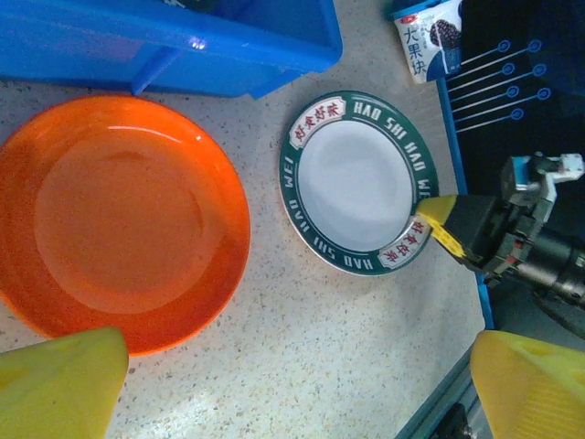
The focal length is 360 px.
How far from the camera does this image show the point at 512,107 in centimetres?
56.9

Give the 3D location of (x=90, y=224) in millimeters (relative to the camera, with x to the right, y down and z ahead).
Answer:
(-115, 3, 201)

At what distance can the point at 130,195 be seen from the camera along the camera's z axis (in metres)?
0.218

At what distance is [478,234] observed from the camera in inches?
12.84

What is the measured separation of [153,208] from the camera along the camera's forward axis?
8.95 inches

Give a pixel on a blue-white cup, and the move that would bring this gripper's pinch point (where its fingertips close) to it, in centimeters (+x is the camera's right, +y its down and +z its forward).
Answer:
[430, 37], offset (17.7, -27.1, 36.5)

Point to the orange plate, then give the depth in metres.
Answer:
[119,219], 0.213 metres

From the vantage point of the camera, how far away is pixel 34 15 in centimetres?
12.0

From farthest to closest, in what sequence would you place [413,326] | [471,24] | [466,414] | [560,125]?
[471,24] → [560,125] → [466,414] → [413,326]

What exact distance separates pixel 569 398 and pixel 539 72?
633 mm

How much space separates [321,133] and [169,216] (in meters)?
0.178

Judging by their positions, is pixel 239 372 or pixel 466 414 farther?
pixel 466 414

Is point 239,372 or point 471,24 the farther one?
point 471,24

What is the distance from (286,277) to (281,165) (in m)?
0.097

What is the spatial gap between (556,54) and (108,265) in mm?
649

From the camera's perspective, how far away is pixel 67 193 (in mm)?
195

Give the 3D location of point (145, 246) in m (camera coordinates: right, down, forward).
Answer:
(-0.091, 0.017, 0.221)

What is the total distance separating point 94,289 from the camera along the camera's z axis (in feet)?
0.649

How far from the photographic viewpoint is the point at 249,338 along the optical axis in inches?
10.58
